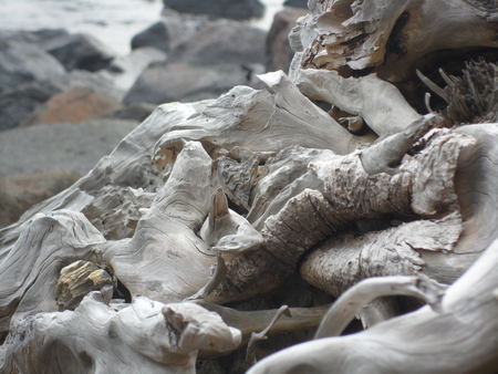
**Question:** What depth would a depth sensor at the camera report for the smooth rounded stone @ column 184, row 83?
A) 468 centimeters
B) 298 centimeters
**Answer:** A

